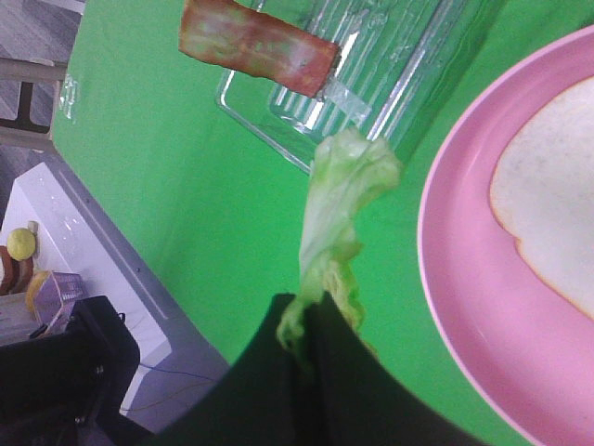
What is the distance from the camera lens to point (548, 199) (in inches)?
8.71

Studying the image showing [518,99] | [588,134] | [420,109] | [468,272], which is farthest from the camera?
[420,109]

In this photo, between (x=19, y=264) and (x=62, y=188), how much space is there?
291mm

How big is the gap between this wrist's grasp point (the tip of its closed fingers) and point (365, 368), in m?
0.04

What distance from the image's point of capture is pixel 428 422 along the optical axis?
0.07m

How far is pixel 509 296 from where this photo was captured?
251 mm

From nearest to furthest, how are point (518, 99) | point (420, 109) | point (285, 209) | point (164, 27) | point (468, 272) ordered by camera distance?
point (518, 99) → point (468, 272) → point (420, 109) → point (285, 209) → point (164, 27)

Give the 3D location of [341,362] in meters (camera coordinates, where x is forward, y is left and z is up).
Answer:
(0.084, -0.008, -0.028)

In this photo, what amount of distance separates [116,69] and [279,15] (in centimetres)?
22.7

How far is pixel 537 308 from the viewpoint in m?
0.24

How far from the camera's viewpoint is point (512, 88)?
0.771ft

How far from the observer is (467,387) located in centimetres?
26.9

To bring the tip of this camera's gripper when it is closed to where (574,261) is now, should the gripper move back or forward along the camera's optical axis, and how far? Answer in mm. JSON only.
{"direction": "forward", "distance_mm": 93}

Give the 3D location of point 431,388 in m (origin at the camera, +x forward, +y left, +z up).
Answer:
(0.282, -0.081, -0.110)

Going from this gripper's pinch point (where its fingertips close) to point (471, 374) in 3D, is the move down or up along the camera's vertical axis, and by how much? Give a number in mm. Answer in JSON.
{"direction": "down", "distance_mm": 56}

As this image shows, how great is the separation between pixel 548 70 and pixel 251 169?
22.0 centimetres

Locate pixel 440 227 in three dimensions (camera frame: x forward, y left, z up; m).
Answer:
(0.265, -0.082, -0.012)

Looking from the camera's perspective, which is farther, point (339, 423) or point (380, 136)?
point (380, 136)

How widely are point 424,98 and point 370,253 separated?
10.4 centimetres

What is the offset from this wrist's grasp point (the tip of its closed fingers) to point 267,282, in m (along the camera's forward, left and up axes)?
(0.243, 0.023, -0.029)

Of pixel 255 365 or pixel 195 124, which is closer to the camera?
pixel 255 365

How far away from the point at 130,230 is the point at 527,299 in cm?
37.5

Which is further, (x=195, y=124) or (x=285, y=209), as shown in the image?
(x=195, y=124)

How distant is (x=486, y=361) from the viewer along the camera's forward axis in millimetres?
248

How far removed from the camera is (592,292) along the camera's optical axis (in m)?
0.21

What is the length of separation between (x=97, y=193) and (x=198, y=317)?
20.3 centimetres

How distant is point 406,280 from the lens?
0.29m
